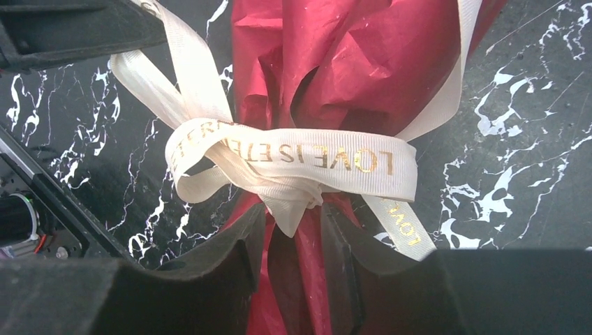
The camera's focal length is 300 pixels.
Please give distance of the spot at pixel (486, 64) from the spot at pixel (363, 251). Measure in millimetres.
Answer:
172
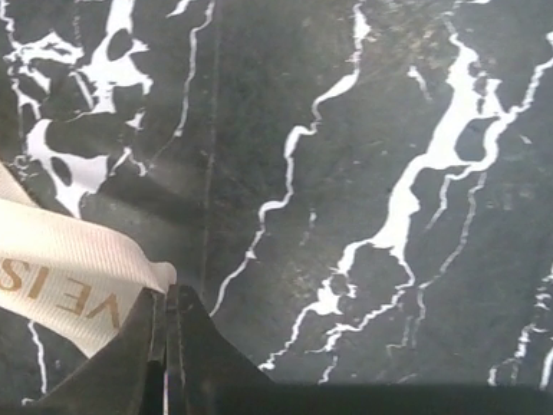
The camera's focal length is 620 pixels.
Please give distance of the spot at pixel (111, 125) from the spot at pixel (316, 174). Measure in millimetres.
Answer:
64
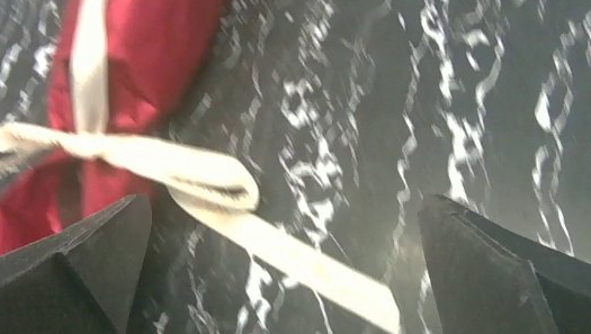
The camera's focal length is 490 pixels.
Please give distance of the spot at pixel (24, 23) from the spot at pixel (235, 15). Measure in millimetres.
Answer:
283
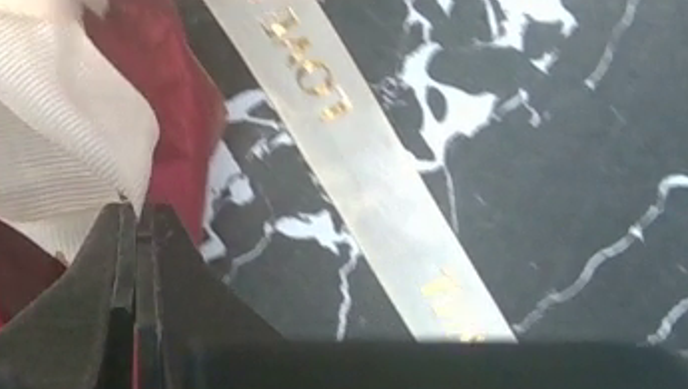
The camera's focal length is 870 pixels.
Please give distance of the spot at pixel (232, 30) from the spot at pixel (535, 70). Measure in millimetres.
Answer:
80
